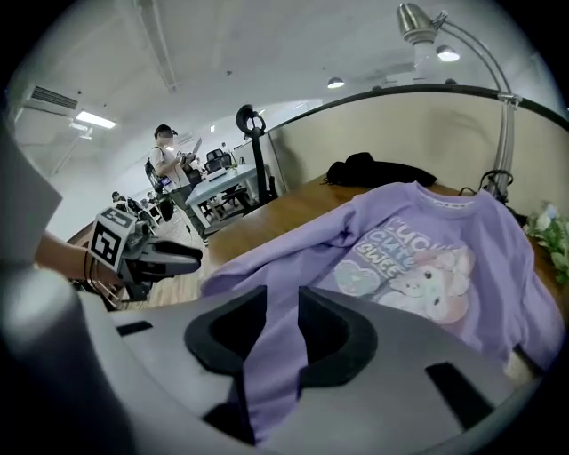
Depth check: is the spot at pixel 250,123 in front of the spot at pixel 388,214 from the camera's point of view?
[a] Yes
[b] No

[b] No

Depth check: is the spot at pixel 281,178 in front of the spot at pixel 213,130 from the camera's point of view?
[a] No
[b] Yes

[b] Yes

Depth check: is the spot at pixel 311,216 in front of the spot at pixel 276,153 from the camera's point of view?
[a] No
[b] Yes

[b] Yes

distance camera the spot at pixel 163,241
[a] 205 millimeters
[b] 123 millimeters

[a] 205 millimeters

Find the distance between the spot at pixel 163,241 and the spot at pixel 281,178.
[a] 1026 millimeters
[b] 2167 millimeters
[c] 486 millimeters

[a] 1026 millimeters

The spot at pixel 276,153 and the spot at pixel 250,123: distance?
[a] 326 millimeters
[b] 542 millimeters

[a] 326 millimeters

